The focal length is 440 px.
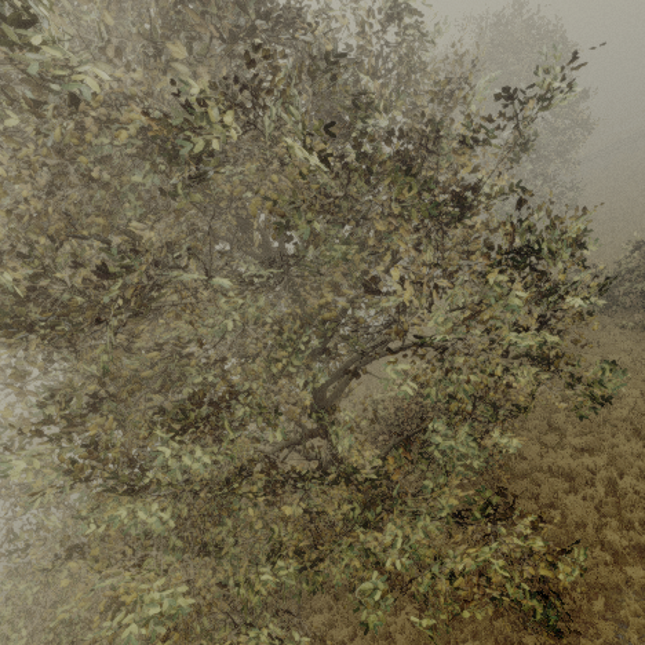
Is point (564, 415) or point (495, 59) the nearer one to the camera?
point (564, 415)

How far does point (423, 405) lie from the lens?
13811mm

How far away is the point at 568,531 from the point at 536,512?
846mm

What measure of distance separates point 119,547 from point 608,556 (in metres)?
10.4

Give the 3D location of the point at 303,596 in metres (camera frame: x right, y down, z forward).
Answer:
(-0.41, 7.34, 12.64)

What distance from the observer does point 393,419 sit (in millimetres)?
14247

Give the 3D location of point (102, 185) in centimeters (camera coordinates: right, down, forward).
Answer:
(-272, -174, 575)

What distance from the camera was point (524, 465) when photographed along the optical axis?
13304 mm

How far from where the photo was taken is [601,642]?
8906 millimetres

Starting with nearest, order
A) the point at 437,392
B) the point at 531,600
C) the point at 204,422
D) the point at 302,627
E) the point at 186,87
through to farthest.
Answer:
1. the point at 186,87
2. the point at 204,422
3. the point at 531,600
4. the point at 302,627
5. the point at 437,392

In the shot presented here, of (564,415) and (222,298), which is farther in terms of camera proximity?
(564,415)

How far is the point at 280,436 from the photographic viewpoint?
651 centimetres

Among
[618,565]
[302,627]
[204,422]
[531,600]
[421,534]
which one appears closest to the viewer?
[204,422]

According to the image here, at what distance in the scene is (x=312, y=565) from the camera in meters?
8.07

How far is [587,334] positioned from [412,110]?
45.7ft

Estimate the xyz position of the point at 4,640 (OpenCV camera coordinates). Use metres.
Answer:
(-6.59, 6.62, 10.62)

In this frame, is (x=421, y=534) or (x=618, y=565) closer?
(x=421, y=534)

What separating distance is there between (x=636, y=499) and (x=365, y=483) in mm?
7619

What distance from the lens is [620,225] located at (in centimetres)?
2571

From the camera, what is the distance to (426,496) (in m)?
9.98

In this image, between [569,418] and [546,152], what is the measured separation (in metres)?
15.8
